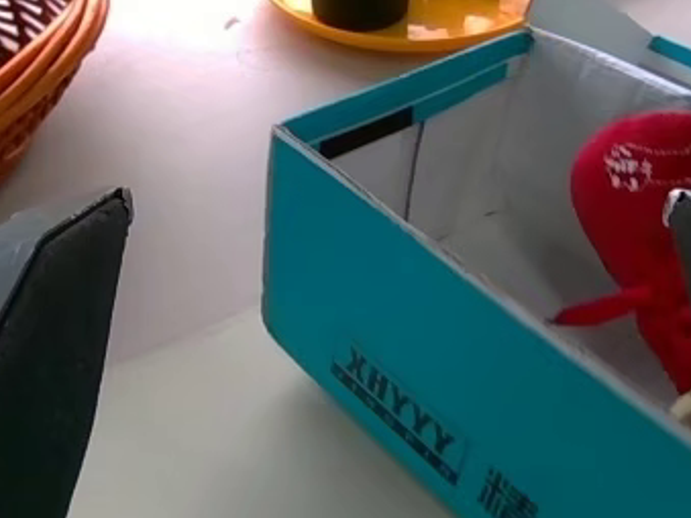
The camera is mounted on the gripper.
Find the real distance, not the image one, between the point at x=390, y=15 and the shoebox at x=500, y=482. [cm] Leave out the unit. 31.0
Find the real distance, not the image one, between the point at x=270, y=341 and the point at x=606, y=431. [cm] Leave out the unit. 15.1
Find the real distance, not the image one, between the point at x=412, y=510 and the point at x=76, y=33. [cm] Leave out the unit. 24.3
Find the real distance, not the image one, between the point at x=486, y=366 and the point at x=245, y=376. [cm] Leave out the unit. 11.9
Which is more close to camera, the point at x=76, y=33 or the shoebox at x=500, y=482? shoebox at x=500, y=482
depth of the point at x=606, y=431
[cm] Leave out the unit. 18.4
